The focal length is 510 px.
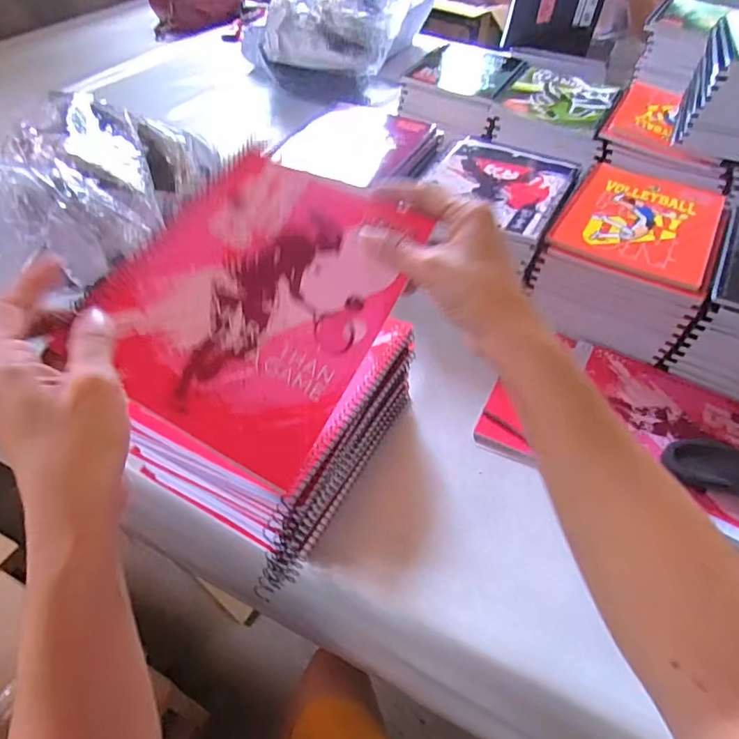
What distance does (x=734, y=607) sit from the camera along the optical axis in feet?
0.774

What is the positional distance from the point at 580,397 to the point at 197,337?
0.711ft

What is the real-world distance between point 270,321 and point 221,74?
3.137 ft

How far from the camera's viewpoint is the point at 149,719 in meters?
0.253

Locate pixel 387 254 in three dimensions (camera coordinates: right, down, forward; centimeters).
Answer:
(1.1, -7.4, 32.9)

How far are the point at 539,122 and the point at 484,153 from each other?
142mm

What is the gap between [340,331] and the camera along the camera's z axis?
0.326m

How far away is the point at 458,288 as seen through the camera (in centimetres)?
30.0

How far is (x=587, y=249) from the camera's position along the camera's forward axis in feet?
1.676

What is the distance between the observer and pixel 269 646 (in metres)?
0.961

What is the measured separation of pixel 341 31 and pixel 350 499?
0.749m

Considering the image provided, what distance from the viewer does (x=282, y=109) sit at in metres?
0.963

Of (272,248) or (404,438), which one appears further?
(404,438)

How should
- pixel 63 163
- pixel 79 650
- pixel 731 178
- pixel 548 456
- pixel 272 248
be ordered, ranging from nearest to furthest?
pixel 79 650, pixel 548 456, pixel 272 248, pixel 63 163, pixel 731 178

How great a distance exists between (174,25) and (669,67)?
984mm

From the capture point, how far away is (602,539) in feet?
0.889

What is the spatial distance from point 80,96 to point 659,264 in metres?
0.585

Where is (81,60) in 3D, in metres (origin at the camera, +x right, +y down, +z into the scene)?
(-0.551, -0.591, 0.984)

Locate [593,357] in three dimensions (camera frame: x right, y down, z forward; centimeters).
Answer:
(23.3, -1.2, 53.6)

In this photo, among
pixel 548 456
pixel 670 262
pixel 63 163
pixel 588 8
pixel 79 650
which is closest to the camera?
pixel 79 650

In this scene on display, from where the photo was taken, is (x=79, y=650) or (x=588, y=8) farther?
(x=588, y=8)

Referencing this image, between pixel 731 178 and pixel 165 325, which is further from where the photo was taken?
pixel 731 178

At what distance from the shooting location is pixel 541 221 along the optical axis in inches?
20.89
